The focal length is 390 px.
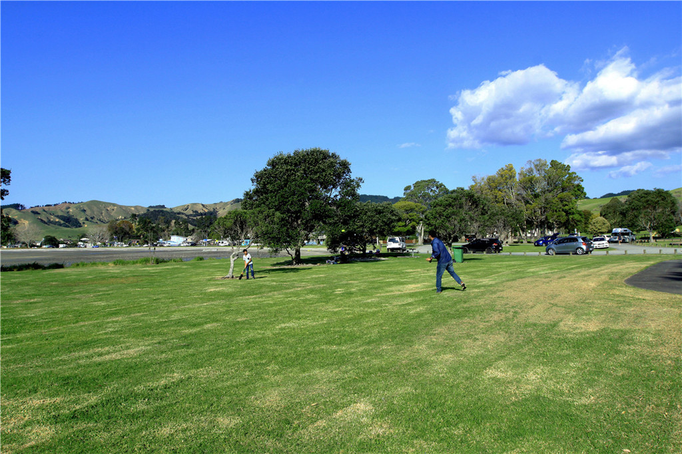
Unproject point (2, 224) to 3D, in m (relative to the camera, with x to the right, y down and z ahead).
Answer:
(-33.74, -0.23, 38.91)

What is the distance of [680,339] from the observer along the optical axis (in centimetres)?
668

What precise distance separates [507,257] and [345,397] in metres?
35.2

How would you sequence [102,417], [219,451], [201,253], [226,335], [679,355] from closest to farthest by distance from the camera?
[219,451]
[102,417]
[679,355]
[226,335]
[201,253]

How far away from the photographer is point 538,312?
31.8ft

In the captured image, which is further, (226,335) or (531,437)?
(226,335)

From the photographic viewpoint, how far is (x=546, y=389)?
16.4 ft

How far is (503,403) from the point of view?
464 centimetres

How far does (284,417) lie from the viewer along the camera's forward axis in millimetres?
4457

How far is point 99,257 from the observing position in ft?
200

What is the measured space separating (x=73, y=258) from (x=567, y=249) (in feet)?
222

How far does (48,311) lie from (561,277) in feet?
66.0

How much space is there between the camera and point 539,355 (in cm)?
630

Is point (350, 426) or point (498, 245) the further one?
point (498, 245)

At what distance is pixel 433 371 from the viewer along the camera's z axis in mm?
5762

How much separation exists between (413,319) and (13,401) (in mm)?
7375

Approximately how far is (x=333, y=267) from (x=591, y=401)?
25838mm

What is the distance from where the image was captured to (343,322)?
9.41m

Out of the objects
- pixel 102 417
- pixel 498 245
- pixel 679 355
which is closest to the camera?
pixel 102 417

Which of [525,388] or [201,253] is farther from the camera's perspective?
[201,253]

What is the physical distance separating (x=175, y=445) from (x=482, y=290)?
12.1 meters

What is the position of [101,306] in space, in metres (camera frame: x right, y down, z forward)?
(-8.48, 2.82, 13.80)

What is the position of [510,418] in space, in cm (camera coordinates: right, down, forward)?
(186, 210, 427)
